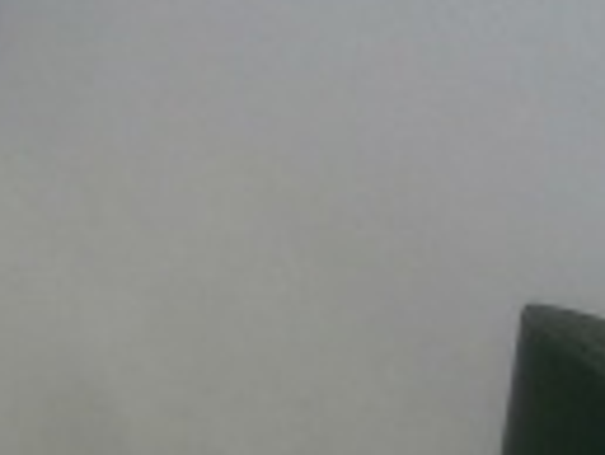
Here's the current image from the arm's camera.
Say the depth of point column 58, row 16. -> That's 8.7in.
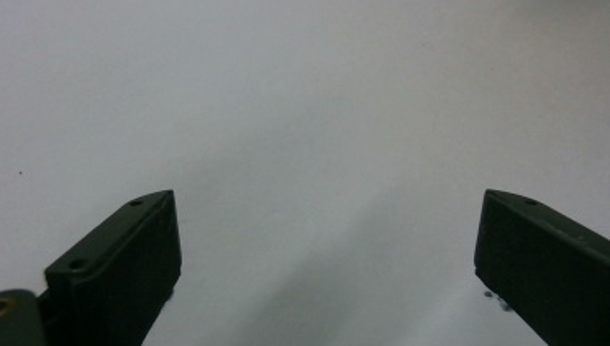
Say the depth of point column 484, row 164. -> That's 6.9in.
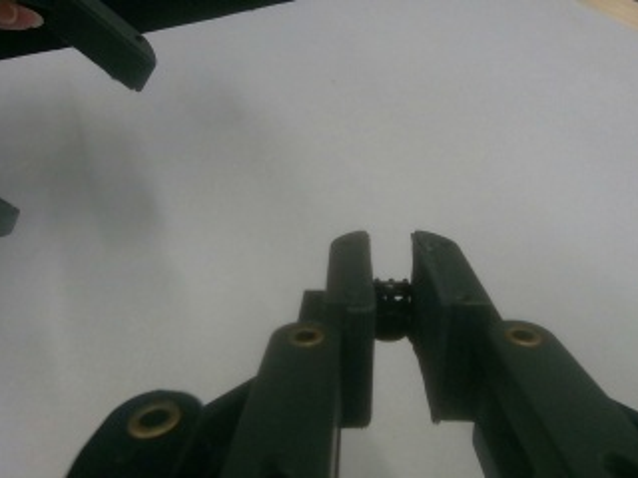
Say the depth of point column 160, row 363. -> That's 6.8in.
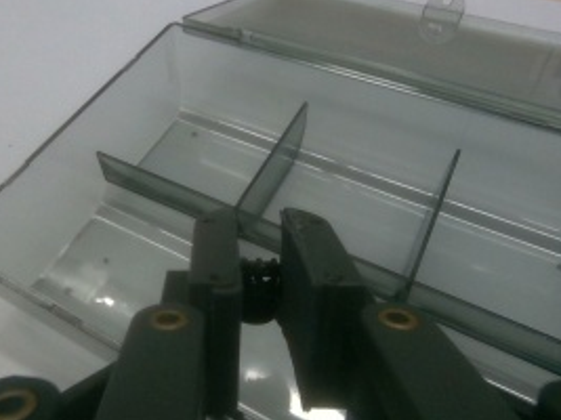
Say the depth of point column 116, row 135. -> That's 6.8in.
